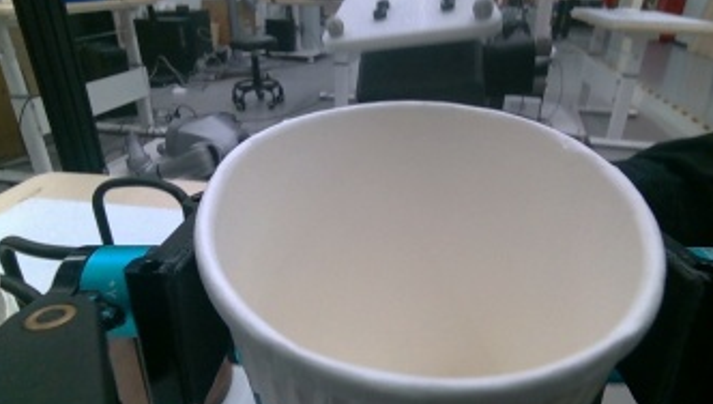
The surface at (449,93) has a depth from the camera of 142 mm.
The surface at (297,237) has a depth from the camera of 92 mm.
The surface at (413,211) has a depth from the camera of 99 mm.
